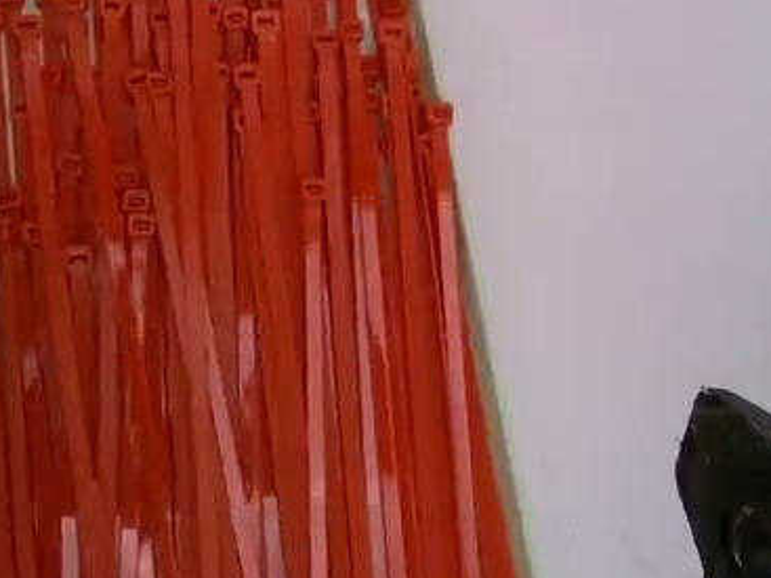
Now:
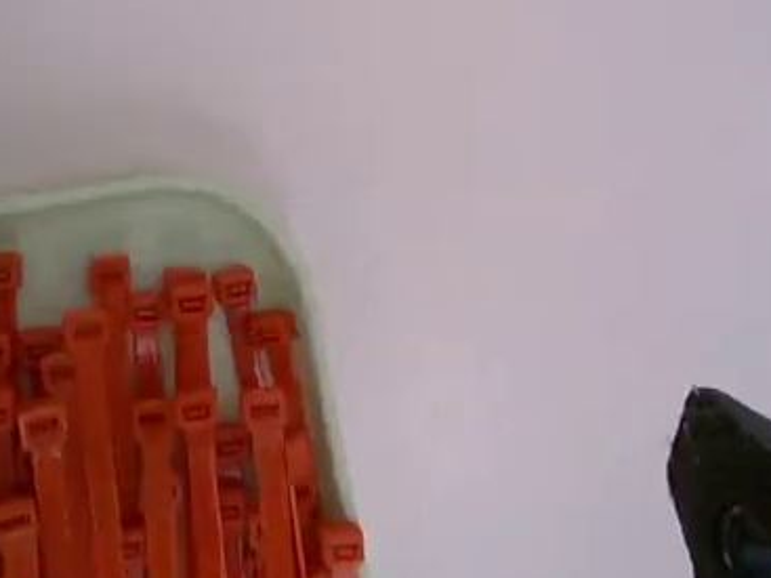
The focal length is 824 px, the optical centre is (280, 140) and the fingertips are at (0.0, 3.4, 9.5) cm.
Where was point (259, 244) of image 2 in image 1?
out of view
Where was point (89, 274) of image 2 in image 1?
out of view
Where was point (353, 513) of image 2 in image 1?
[446, 100]
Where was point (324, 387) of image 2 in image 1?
[428, 34]
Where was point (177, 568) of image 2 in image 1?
[338, 123]
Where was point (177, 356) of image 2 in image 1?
[339, 8]
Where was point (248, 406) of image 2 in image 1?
[382, 30]
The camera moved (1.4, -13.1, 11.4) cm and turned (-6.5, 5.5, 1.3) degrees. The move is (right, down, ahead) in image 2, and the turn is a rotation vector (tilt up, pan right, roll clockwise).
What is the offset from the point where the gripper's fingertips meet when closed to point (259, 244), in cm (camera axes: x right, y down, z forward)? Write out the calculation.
Match in image 1: out of view, so can't triangulate
Depth ≈ 19.4 cm
Right of the camera = (x - centre x) · depth / focal length = (259 - 280) · 19.4 / 824 = -0.5 cm
Down from the camera = (y - centre y) · depth / focal length = (244 - 140) · 19.4 / 824 = 2.4 cm
Offset = (right, down, depth) - fingertips = (-0.5, 2.4, 19.4) - (0.0, 3.4, 9.5) = (-0.5, -1.0, 9.9) cm
Would the fingertips close on that exact spot? no
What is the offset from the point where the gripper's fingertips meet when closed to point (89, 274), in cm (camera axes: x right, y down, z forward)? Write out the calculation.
Match in image 1: out of view, so can't triangulate
Depth ≈ 18.2 cm
Right of the camera = (x - centre x) · depth / focal length = (89 - 280) · 18.2 / 824 = -4.2 cm
Down from the camera = (y - centre y) · depth / focal length = (274 - 140) · 18.2 / 824 = 3.0 cm
Offset = (right, down, depth) - fingertips = (-4.2, 3.0, 18.2) - (0.0, 3.4, 9.5) = (-4.2, -0.4, 8.7) cm
Would the fingertips close on that exact spot? no
